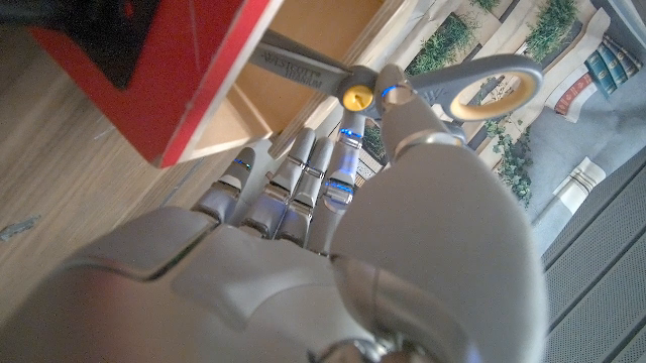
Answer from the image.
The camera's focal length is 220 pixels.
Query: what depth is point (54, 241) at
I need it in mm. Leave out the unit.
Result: 210
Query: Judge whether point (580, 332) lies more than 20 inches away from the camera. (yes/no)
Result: Yes
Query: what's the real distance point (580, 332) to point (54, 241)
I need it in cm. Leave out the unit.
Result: 165.1
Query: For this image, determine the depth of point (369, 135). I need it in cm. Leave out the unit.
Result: 64.9
